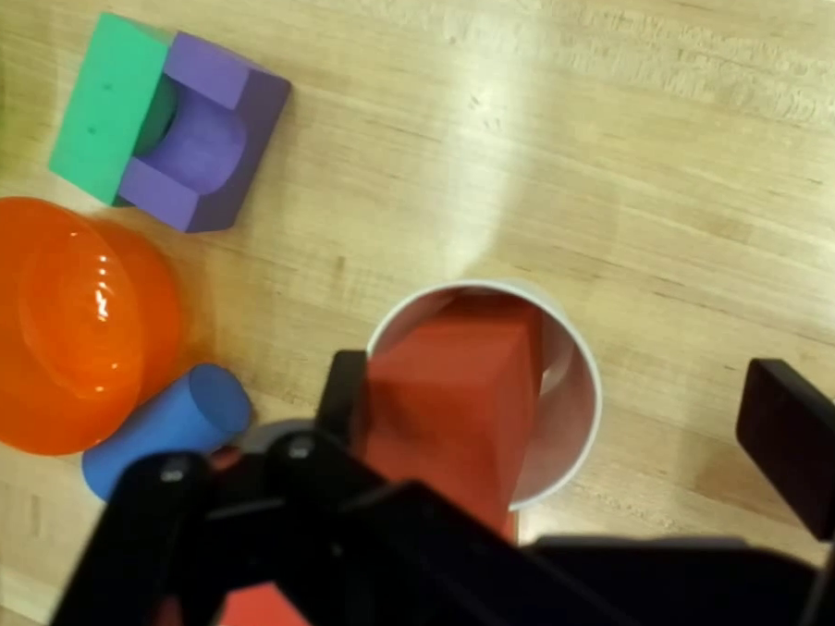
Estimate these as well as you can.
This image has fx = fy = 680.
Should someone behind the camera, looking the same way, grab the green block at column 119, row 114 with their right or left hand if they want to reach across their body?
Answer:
right
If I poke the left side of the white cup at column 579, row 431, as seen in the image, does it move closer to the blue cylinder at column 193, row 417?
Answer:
no
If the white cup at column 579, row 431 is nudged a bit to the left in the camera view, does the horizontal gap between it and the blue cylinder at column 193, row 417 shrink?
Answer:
yes
